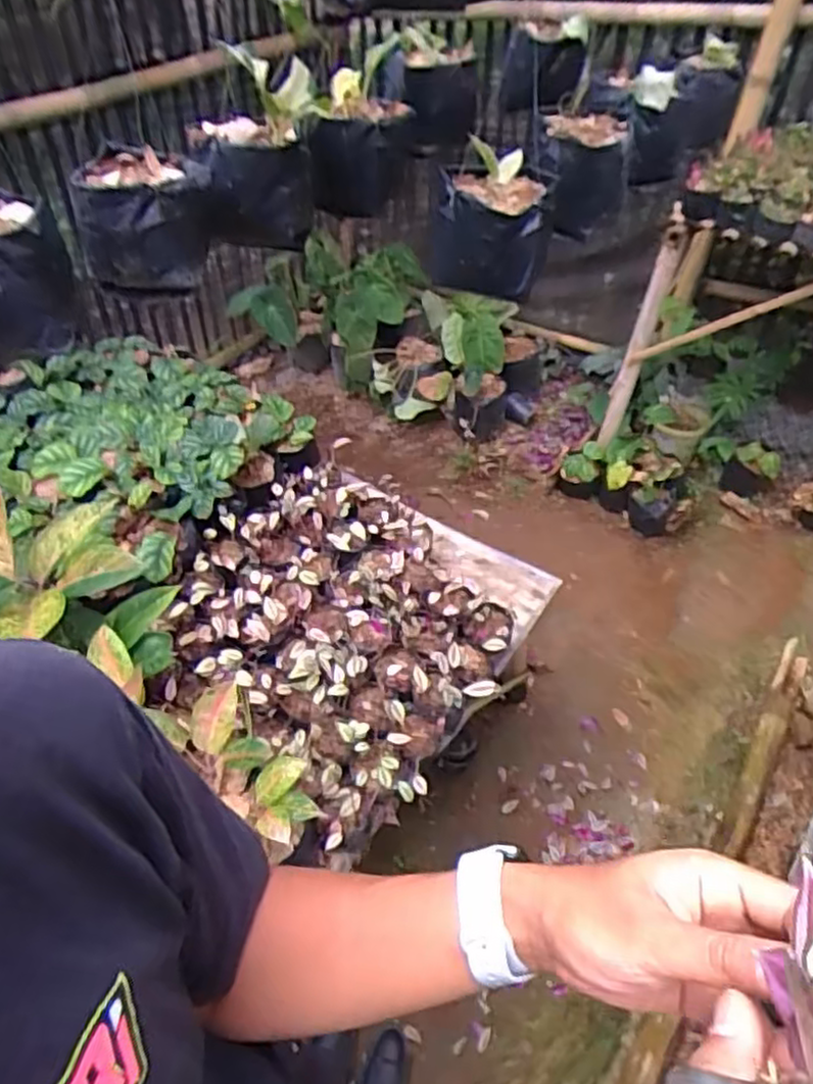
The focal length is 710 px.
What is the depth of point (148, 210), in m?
0.799
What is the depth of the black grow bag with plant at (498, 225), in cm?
93.9
